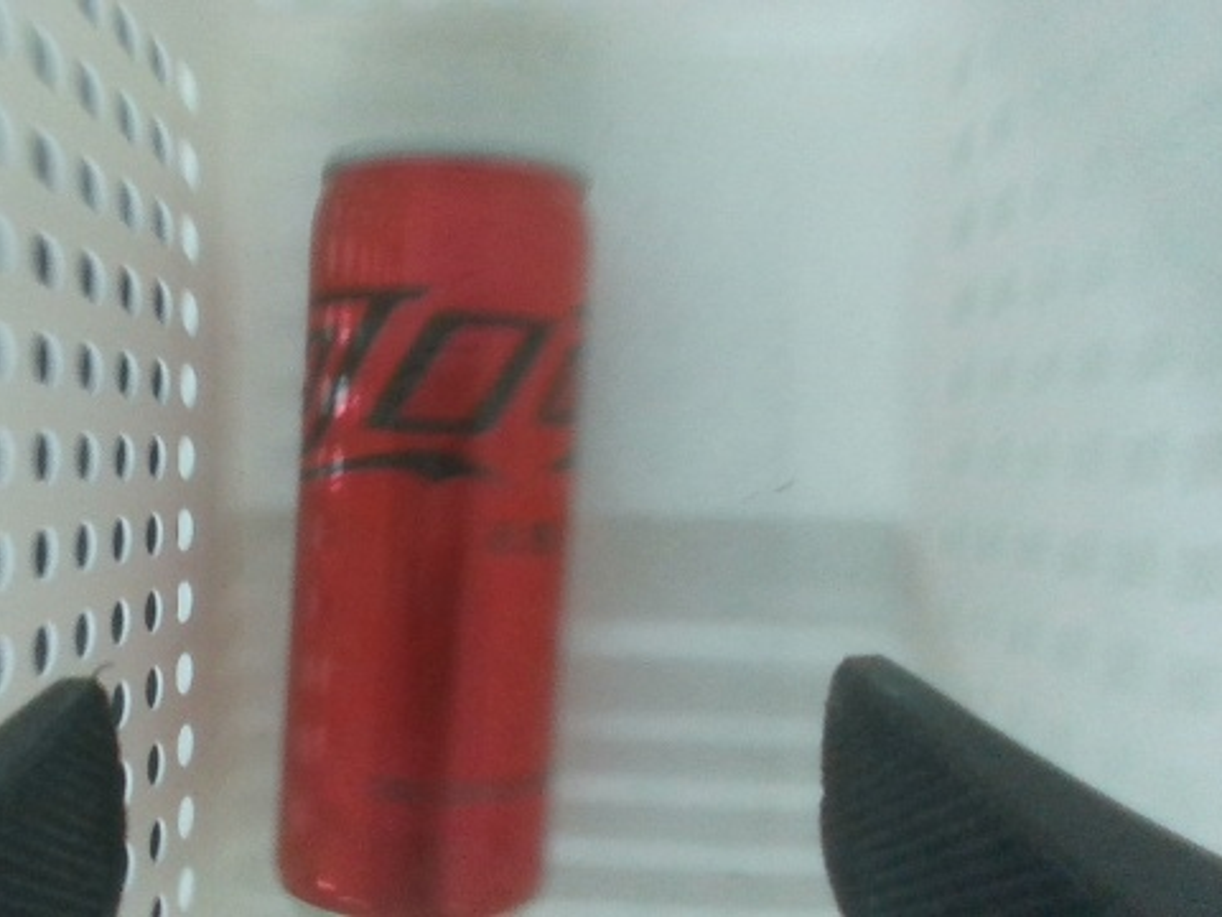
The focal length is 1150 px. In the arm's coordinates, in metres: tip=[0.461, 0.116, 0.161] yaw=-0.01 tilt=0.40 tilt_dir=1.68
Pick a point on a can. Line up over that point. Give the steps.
Can: at (439, 513)
Where the gripper would land: (491, 621)
Error right in the image ≈ -0.009 m
Error up in the image ≈ 0.021 m
Image right, in the arm's axes = (cos(yaw), sin(yaw)) = (cos(-0.01), sin(-0.01)) = (1.000, -0.010)
Image up, in the arm's axes = (-sin(yaw), cos(yaw)) = (0.010, 1.000)
Move = error right · image right + error up · image up = -0.009 · (1.000, -0.010) + 0.021 · (0.010, 1.000) = (-0.009, 0.021) m
New position = tip + move = (0.461, 0.116) + (-0.009, 0.021) = (0.452, 0.137) m
Length of the move = √((-0.009)² + 0.021²) = 0.023 m
Lined up to begin with (within 0.02 m)? 0.023 ≥ 0.02, so no
